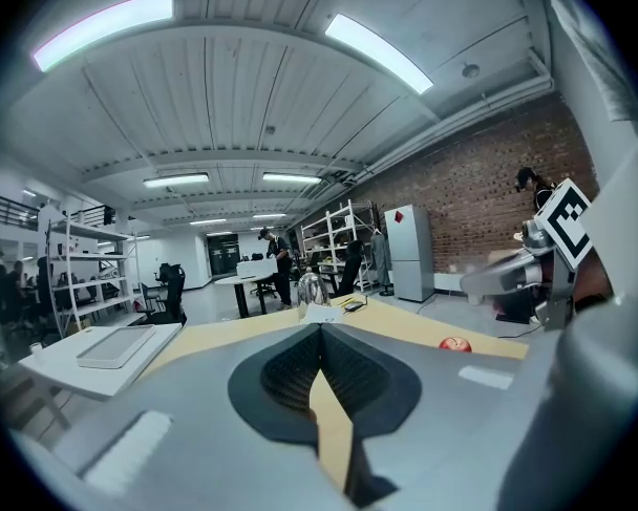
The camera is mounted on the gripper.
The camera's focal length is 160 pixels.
apple in view: Yep
